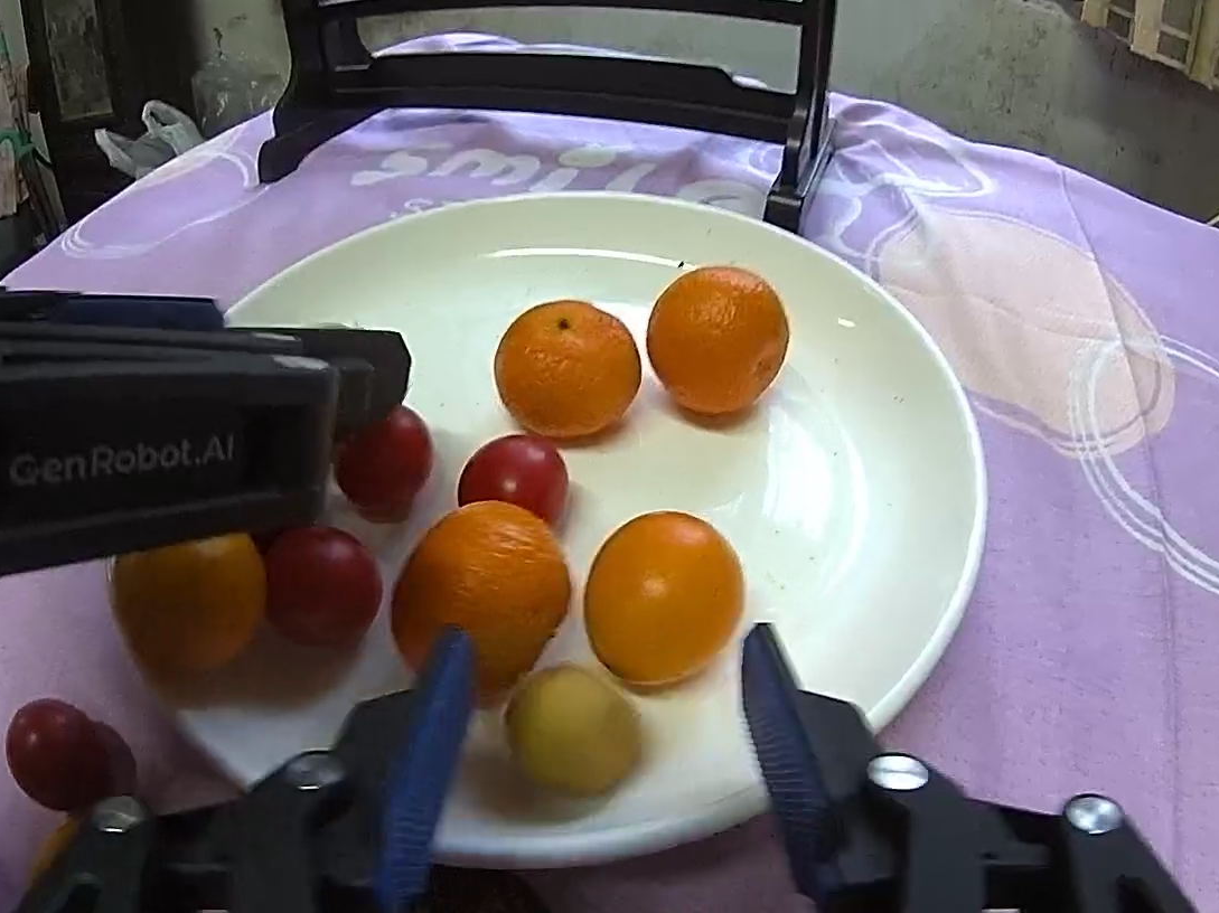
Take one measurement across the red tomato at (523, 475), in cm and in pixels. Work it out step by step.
Physical span ≈ 2.7 cm
Opposite edges: (467, 463), (567, 485)
Span in pixels = √((567 - 467)² + (485 - 463)²) = 102 px
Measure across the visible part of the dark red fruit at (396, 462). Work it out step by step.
Physical span ≈ 2.9 cm
Opposite edges: (349, 500), (430, 436)
Span in pixels = √((430 - 349)² + (500 - 436)²) = 103 px
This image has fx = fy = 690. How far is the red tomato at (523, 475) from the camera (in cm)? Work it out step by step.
Distance from the camera = focal length × physical span / span in pixels = 690 × 2.7 / 102 = 18.3 cm
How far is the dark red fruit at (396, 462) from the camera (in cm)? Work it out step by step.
Distance from the camera = focal length × physical span / span in pixels = 690 × 2.9 / 103 = 19.4 cm
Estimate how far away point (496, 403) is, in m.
0.23
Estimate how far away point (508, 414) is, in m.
0.23
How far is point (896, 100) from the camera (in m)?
0.82
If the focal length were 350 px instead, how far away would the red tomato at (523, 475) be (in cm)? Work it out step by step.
Distance from the camera = focal length × physical span / span in pixels = 350 × 2.7 / 102 = 9.3 cm
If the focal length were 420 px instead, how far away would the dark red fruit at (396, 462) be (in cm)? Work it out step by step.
Distance from the camera = focal length × physical span / span in pixels = 420 × 2.9 / 103 = 11.8 cm
